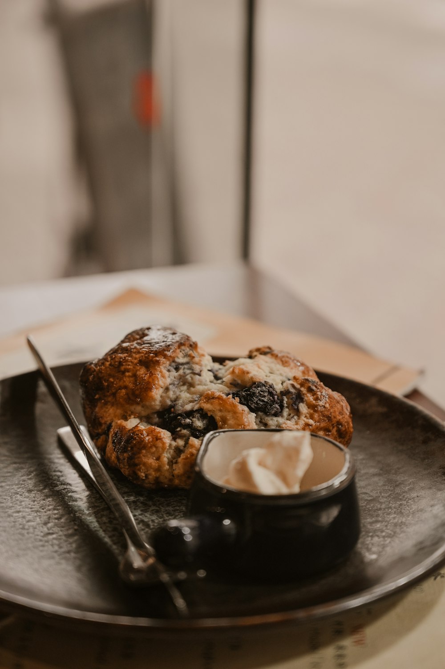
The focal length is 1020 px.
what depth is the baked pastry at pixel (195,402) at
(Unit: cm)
about 46.9 centimetres
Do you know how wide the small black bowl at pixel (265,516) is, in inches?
about 3.0 inches
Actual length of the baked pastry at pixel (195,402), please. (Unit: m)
about 0.119 metres
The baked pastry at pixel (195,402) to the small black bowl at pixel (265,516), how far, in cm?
about 11.0 centimetres
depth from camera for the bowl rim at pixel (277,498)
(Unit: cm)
about 36.7 centimetres
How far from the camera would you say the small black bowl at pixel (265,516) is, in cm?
about 36.8 centimetres
